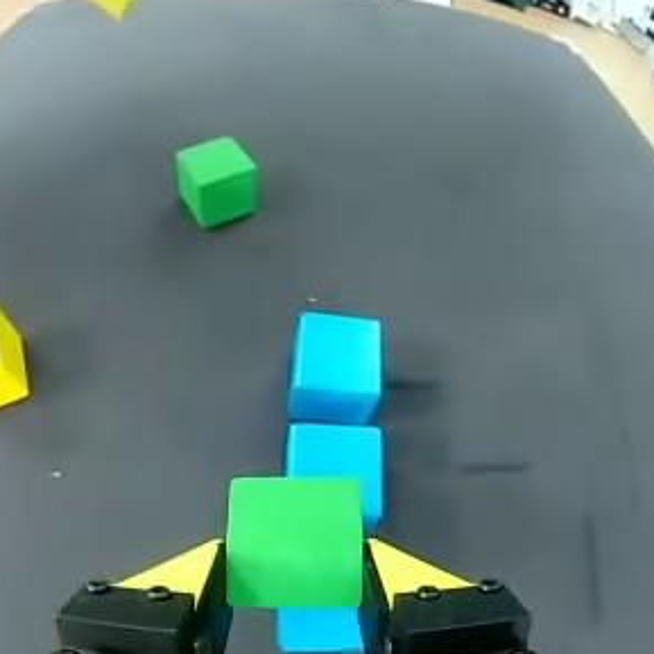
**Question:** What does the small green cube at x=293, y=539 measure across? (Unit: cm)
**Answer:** 2.9 centimeters

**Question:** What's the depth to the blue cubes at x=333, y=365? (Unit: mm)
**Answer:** 163 millimeters

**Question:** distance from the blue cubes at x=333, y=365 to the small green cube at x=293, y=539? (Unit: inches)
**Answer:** 3.1 inches

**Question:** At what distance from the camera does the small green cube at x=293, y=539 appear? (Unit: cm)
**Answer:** 9.7 centimeters

